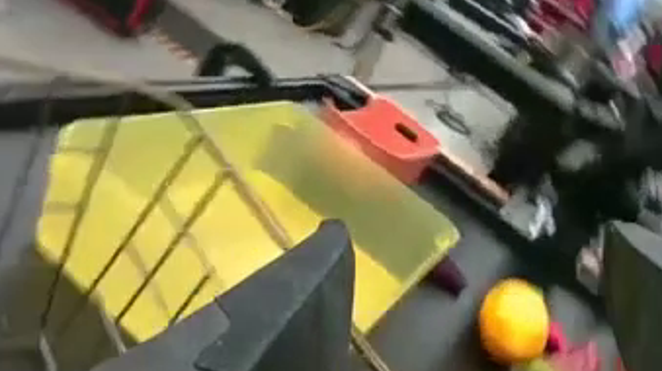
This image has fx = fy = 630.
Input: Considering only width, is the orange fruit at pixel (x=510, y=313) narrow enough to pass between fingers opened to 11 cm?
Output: yes
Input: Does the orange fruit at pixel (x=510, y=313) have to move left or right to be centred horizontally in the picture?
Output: left
